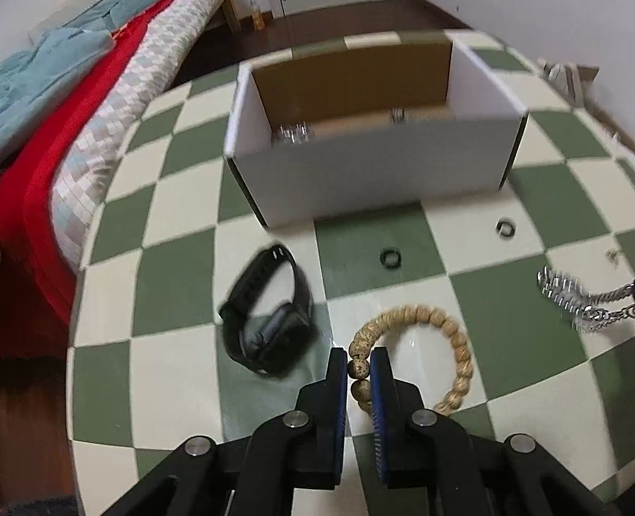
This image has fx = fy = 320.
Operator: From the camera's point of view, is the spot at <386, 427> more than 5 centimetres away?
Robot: Yes.
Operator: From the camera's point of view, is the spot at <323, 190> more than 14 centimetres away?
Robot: Yes.
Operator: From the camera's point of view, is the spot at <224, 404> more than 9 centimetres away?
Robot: Yes.
